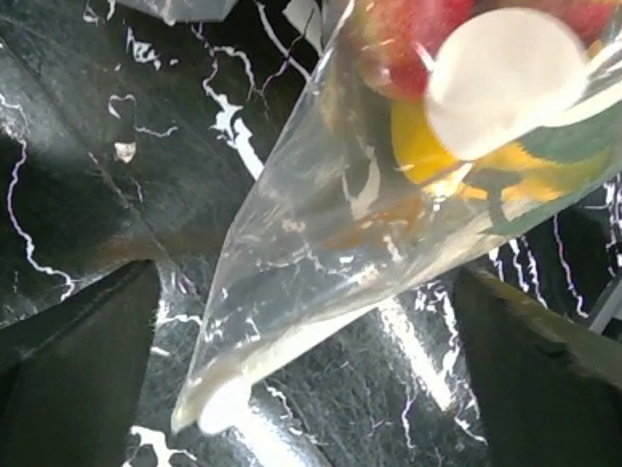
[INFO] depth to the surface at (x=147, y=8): 182 millimeters
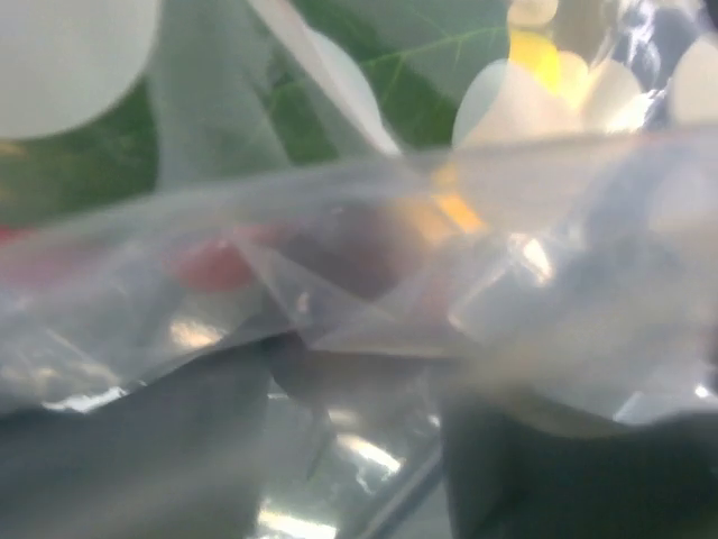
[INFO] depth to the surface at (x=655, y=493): 35 millimeters
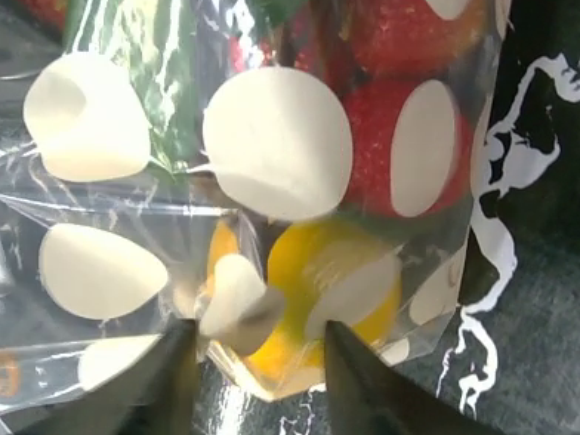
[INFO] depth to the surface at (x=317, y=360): 152 millimeters
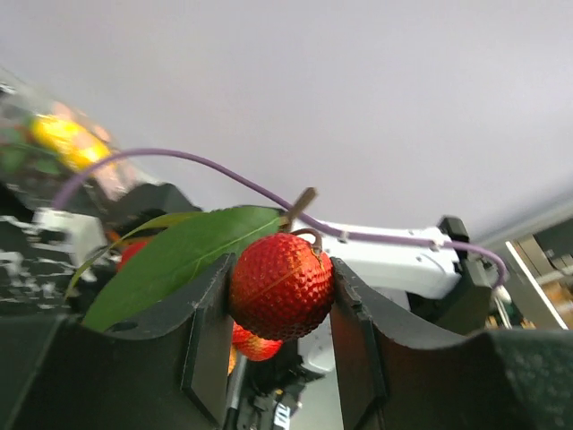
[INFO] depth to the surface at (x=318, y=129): 642 millimeters
